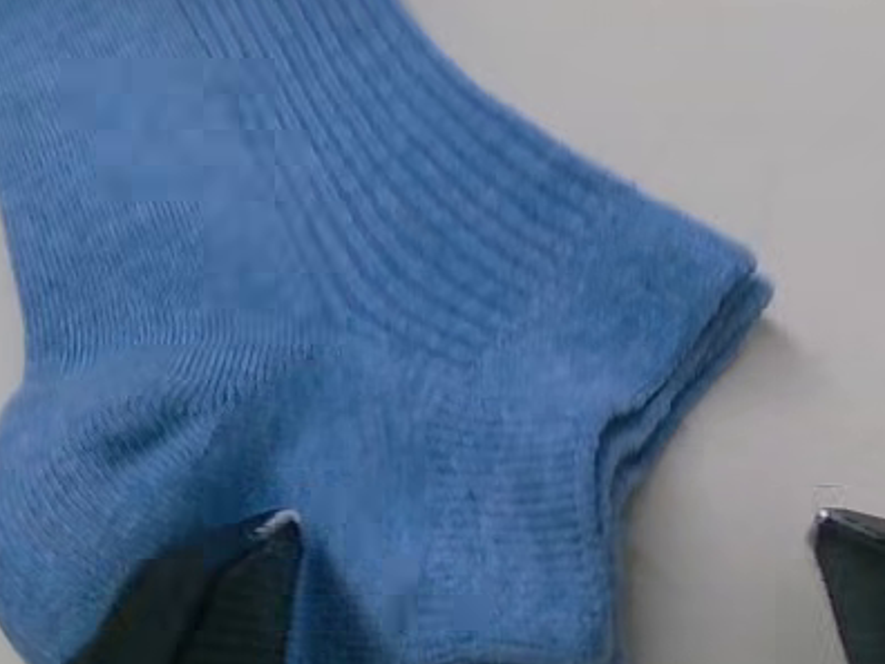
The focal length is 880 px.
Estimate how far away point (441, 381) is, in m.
0.115
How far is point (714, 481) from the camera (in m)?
0.113
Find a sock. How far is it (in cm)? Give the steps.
Pixel: (322, 285)
Edges: (26, 327), (747, 256)
Apparent span = √((747 − 26)² + (327 − 256)²) = 724 px
Actual span ≈ 10.3 cm
Depth = focal length × actual span / apparent span = 880 × 10.3 / 724 = 12.5 cm
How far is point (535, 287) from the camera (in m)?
0.120
